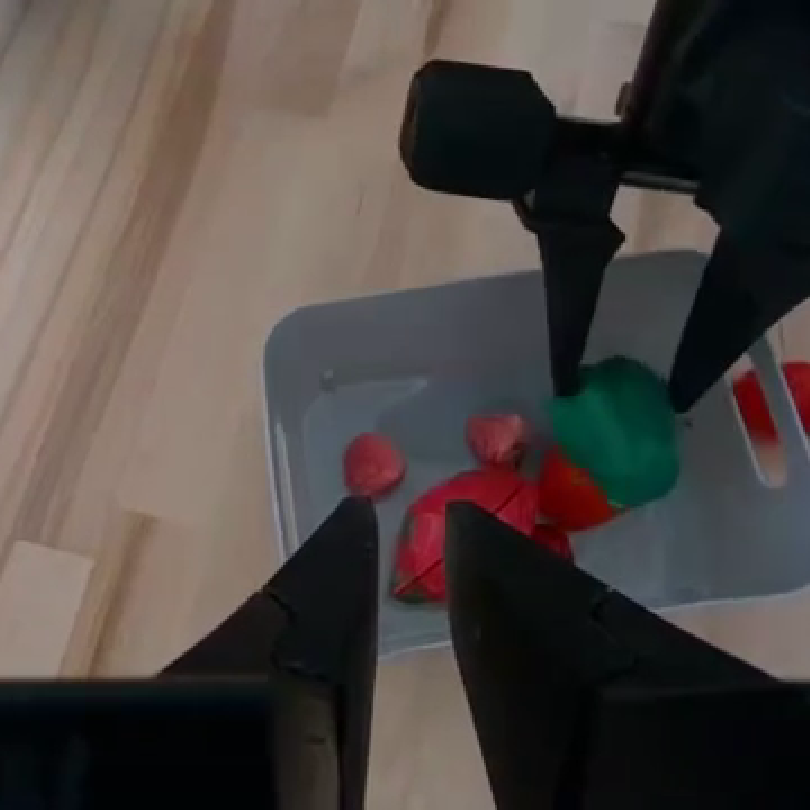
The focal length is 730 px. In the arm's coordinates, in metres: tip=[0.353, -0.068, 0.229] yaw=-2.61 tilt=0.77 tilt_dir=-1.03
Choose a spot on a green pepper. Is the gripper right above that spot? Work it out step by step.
Green pepper: pixel (615, 424)
Where the gripper would land: (375, 668)
Error right in the image ≈ 0.088 m
Error up in the image ≈ 0.076 m
Image right, in the arm's axes = (cos(yaw), sin(yaw)) = (cos(-2.61), sin(-2.61)) = (-0.862, -0.507)
Image up, in the arm's axes = (-sin(yaw), cos(yaw)) = (0.507, -0.862)
Move = error right · image right + error up · image up = 0.088 · (-0.862, -0.507) + 0.076 · (0.507, -0.862) = (-0.037, -0.110) m
New position = tip + move = (0.353, -0.068) + (-0.037, -0.110) = (0.316, -0.178) m
Length of the move = √((-0.037)² + (-0.110)²) = 0.116 m
Lined up (within 0.02 m)? 0.116 ≥ 0.02, so no
